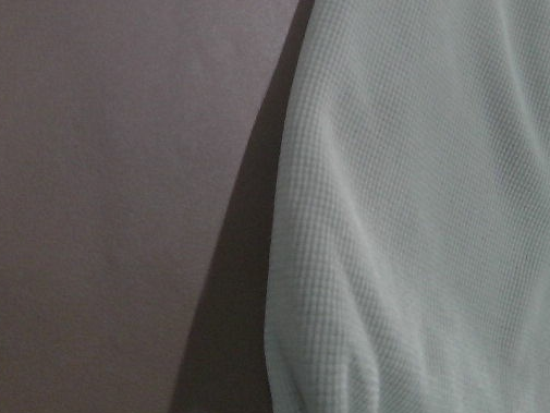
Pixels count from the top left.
Operator: Is the surface at (463, 218) nearer to the camera than the surface at (210, 45), or the other way round?
[A] the surface at (210, 45)
[B] the surface at (463, 218)
Robot: [A]
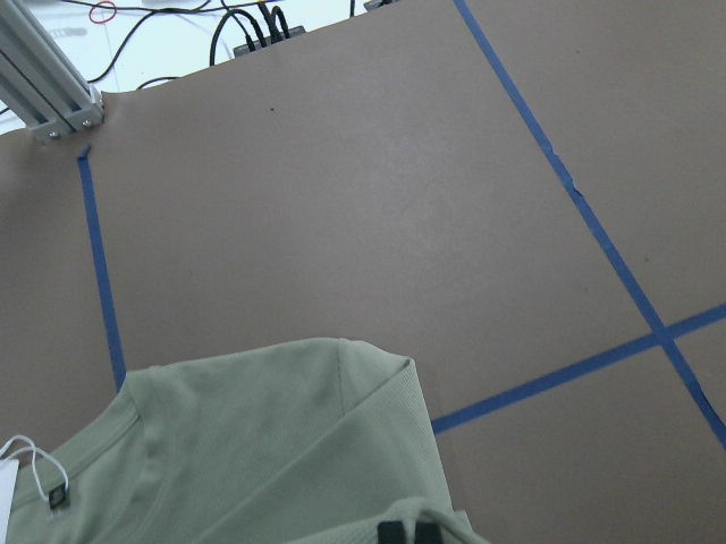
Operator: Is the surface at (117, 319) nearer to the camera than the surface at (40, 146), or the other way round?
[A] the surface at (117, 319)
[B] the surface at (40, 146)
Robot: [A]
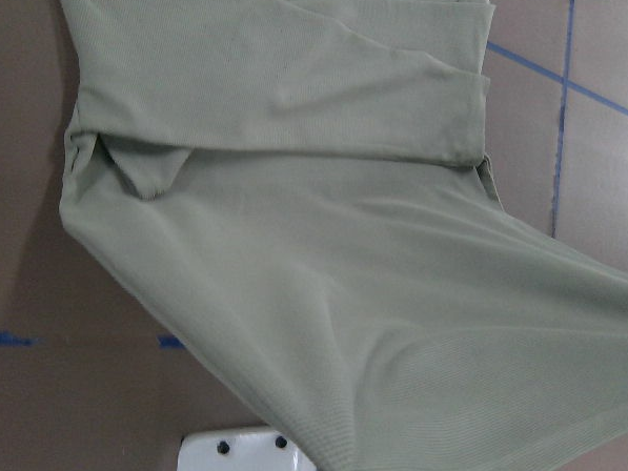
Operator: Is the surface at (345, 11) nearer to the camera than the surface at (78, 373), or the other way round?
[A] the surface at (78, 373)
[B] the surface at (345, 11)
Robot: [A]
